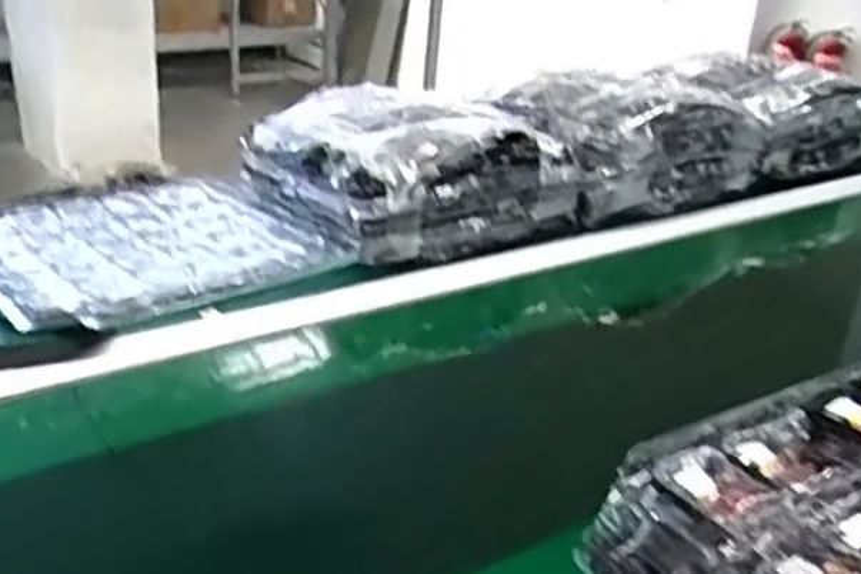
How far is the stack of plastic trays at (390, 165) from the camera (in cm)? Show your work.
Edge pixels: (243, 169), (579, 169)
Physical size ≈ 37.9 cm
Size in the image = 579 − 243 = 336 px
Focal length ≈ 920 px
Distance from the camera = focal length × physical size ÷ size in the image = 920 × 37.9 ÷ 336 = 103.8 cm
